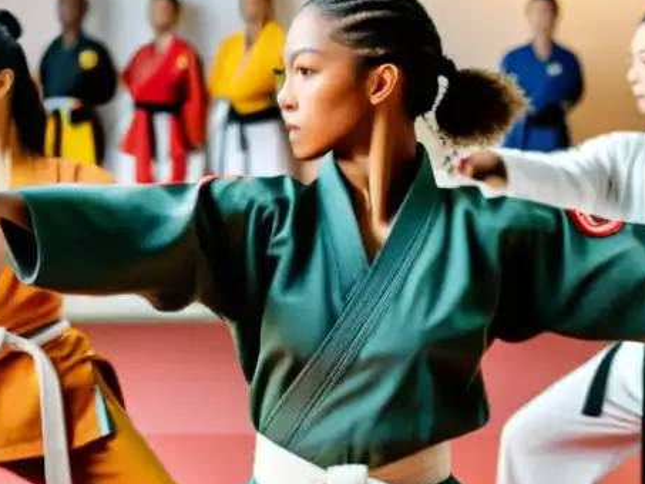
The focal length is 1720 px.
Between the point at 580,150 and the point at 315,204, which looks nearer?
the point at 315,204

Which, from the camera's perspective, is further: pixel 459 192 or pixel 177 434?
pixel 177 434

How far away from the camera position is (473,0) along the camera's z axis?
28.8 ft

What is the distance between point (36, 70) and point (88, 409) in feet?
19.6

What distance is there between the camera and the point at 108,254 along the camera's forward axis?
1.78m

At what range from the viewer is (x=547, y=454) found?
3.24 m

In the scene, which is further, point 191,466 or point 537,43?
point 537,43

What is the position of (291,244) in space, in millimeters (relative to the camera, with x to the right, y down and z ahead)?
(-33, 2, 1801)

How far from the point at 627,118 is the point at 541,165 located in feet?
20.4

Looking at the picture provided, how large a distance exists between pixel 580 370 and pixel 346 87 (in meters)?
1.54

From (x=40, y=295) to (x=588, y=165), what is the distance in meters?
1.02

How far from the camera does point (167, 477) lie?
113 inches

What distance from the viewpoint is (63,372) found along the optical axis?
288 centimetres

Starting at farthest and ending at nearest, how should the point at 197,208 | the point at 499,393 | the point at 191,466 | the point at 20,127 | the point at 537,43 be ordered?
the point at 537,43, the point at 499,393, the point at 191,466, the point at 20,127, the point at 197,208

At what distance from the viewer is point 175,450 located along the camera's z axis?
16.2ft

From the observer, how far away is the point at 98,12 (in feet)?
28.1

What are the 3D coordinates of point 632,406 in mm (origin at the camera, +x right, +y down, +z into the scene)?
(563, 298, 3109)

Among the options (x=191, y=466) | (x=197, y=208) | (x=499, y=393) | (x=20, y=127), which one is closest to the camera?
(x=197, y=208)

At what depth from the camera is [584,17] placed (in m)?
8.98

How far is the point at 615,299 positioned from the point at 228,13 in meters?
6.87

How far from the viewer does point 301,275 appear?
71.2 inches

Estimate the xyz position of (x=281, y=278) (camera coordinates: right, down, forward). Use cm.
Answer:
(-4, 4, 180)

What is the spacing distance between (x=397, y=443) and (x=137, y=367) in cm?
470
